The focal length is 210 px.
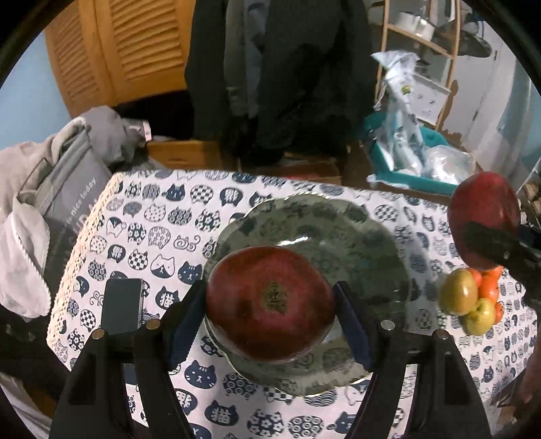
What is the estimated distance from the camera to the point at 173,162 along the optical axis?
0.743 metres

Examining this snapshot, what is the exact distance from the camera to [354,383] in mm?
185

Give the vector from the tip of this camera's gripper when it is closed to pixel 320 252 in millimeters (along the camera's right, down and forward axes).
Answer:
(73, 0, 158)

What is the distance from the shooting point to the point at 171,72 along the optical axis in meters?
0.431

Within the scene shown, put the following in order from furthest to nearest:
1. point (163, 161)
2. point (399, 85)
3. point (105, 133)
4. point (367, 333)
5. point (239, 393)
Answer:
1. point (163, 161)
2. point (105, 133)
3. point (399, 85)
4. point (239, 393)
5. point (367, 333)

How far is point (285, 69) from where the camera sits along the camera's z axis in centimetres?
32.3

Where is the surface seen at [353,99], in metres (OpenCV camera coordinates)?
(0.215, -0.325, 0.422)

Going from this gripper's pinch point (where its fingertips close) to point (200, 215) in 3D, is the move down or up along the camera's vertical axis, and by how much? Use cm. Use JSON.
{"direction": "up", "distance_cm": 5.4}

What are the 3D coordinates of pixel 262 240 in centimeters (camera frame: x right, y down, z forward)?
(-1.0, 1.8, 30.2)

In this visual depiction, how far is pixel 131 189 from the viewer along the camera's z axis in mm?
341

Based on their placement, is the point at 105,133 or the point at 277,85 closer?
the point at 277,85

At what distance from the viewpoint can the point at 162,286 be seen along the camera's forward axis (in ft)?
0.870

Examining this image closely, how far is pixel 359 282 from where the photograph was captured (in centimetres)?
25.6

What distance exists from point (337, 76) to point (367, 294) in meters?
0.496

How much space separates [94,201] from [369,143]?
2.275 feet

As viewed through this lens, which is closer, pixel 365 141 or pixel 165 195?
pixel 165 195

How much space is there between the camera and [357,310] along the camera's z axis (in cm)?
7.9

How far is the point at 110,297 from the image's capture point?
236mm

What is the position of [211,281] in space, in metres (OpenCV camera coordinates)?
(-0.027, 0.026, 0.094)

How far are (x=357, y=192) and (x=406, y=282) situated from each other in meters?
0.175

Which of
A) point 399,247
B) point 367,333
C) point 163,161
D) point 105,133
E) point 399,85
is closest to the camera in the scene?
point 367,333

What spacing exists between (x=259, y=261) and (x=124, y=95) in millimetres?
794

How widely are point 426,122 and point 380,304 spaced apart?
71.9 centimetres

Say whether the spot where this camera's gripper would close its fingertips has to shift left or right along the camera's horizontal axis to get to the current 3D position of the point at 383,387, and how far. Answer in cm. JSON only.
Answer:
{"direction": "right", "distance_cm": 3.4}

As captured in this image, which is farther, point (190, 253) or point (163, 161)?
point (163, 161)

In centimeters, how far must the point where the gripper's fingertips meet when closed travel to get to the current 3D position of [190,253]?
20.0

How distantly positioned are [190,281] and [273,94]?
1.284ft
